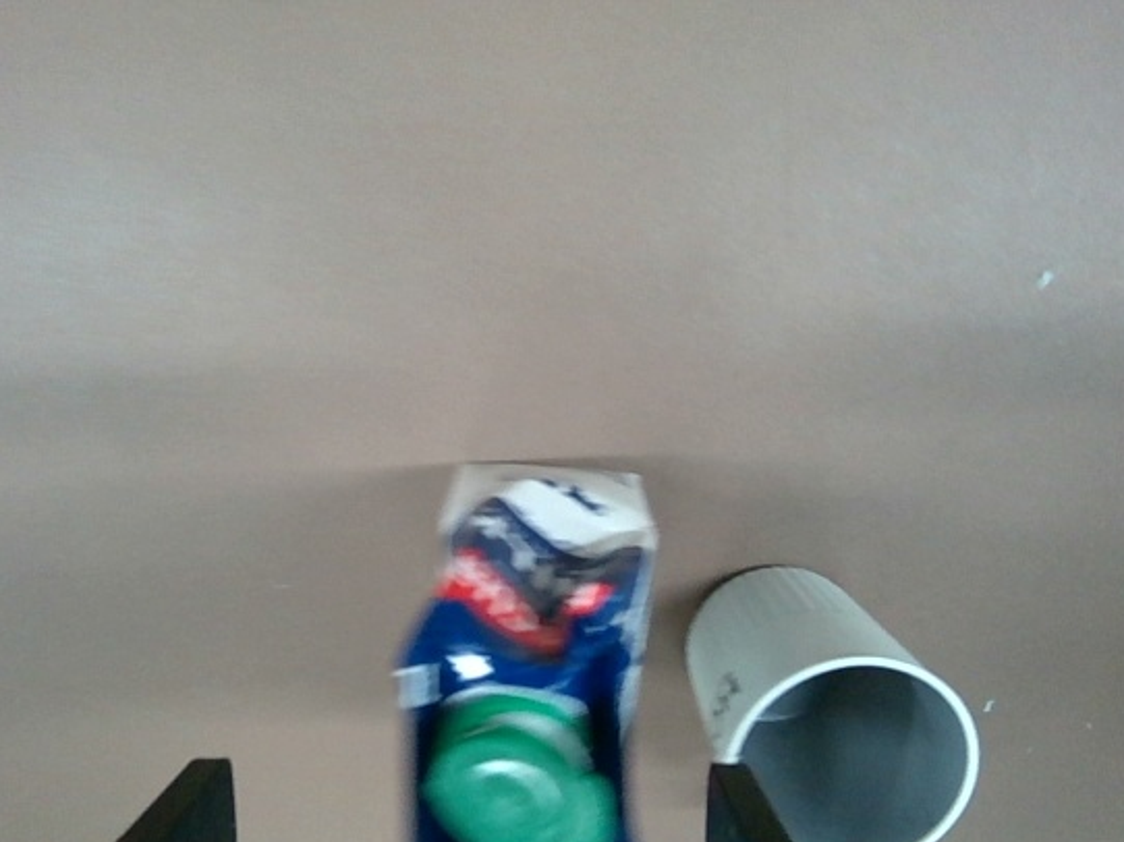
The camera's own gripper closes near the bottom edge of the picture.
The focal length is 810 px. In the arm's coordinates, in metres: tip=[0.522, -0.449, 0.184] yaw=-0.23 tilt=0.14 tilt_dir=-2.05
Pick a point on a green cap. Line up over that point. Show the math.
Green cap: at (519, 776)
Spot straight below the gripper: (470, 810)
Offset right in the image ≈ 0.011 m
Offset up in the image ≈ 0.012 m
Image right, in the arm's axes = (cos(yaw), sin(yaw)) = (cos(-0.23), sin(-0.23)) = (0.974, -0.228)
Image up, in the arm's axes = (-sin(yaw), cos(yaw)) = (0.228, 0.974)
Move = offset right × image right + offset up × image up = 0.011 × (0.974, -0.228) + 0.012 × (0.228, 0.974) = (0.013, 0.009) m
New position = tip + move = (0.522, -0.449) + (0.013, 0.009) = (0.535, -0.440) m
Distance to move = √(0.013² + 0.009²) = 0.016 m
Lined up before the move (within 0.02 m)? 0.016 < 0.02, so yes
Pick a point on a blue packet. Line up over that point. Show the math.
Blue packet: at (531, 728)
Spot straight below the gripper: (470, 810)
Offset right in the image ≈ 0.013 m
Offset up in the image ≈ 0.019 m
Image right, in the arm's axes = (cos(yaw), sin(yaw)) = (cos(-0.23), sin(-0.23)) = (0.974, -0.228)
Image up, in the arm's axes = (-sin(yaw), cos(yaw)) = (0.228, 0.974)
Move = offset right × image right + offset up × image up = 0.013 × (0.974, -0.228) + 0.019 × (0.228, 0.974) = (0.017, 0.016) m
New position = tip + move = (0.522, -0.449) + (0.017, 0.016) = (0.539, -0.433) m
Distance to move = √(0.017² + 0.016²) = 0.023 m
Lined up before the move (within 0.02 m)? 0.023 ≥ 0.02, so no
